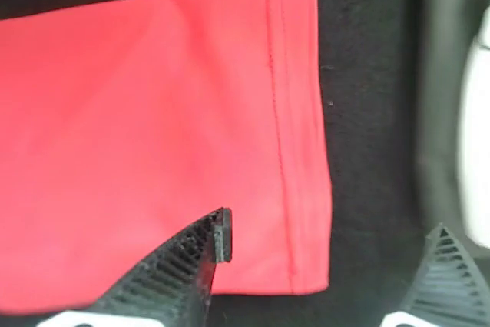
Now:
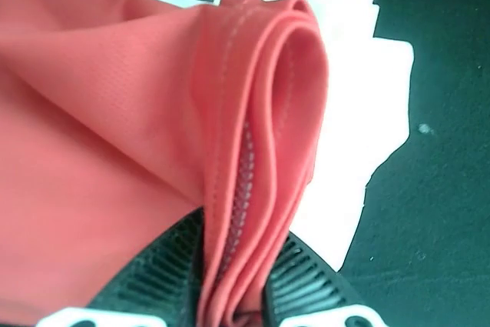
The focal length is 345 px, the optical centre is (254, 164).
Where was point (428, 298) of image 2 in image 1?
out of view
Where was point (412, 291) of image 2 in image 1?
out of view
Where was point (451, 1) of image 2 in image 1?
out of view
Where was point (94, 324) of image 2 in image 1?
on the gripper
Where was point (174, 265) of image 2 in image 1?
on the gripper
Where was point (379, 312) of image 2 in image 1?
out of view
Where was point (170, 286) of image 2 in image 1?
on the gripper
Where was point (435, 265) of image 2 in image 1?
out of view
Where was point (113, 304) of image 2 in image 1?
on the gripper
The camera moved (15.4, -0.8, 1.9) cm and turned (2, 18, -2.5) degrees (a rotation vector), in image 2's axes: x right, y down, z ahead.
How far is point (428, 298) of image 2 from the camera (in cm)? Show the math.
Match in image 1: out of view, so can't triangulate
Depth by eye ≈ 23.4 cm
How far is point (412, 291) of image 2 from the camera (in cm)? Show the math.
Match in image 1: out of view, so can't triangulate
Depth by eye ≈ 23.1 cm
